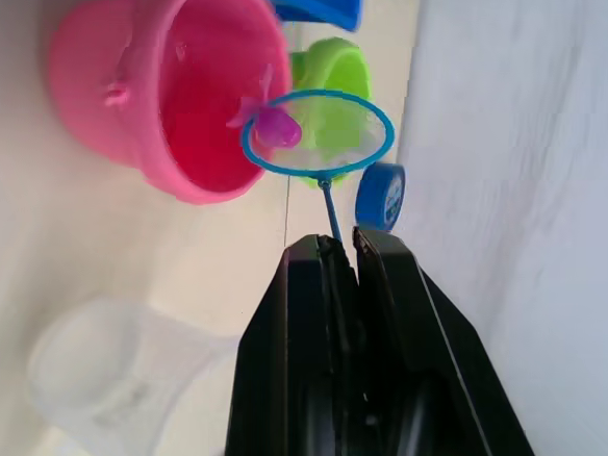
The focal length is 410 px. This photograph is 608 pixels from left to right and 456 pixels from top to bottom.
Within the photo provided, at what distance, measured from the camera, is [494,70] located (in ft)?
2.232

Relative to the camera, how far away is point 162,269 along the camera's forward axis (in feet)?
1.056

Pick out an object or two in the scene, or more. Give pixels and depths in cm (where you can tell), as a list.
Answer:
- pink fish (277, 131): 21.3 cm
- clear cup (123, 386)

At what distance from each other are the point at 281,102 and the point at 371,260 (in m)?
0.167

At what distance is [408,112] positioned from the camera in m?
0.769

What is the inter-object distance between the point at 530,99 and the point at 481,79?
0.087 metres

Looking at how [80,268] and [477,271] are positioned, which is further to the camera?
[477,271]

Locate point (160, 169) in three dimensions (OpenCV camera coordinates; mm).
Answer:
(-67, -28, 191)

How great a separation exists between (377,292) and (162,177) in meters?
0.155

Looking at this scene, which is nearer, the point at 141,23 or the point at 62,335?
the point at 141,23

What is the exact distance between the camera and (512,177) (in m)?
0.723

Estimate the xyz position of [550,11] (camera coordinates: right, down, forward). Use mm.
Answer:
(382, -335, 617)

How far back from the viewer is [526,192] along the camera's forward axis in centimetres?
72.0

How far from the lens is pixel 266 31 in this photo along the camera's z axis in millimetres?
219

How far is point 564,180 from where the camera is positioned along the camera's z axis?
68.1cm

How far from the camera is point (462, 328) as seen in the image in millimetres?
63

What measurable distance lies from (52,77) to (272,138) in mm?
117
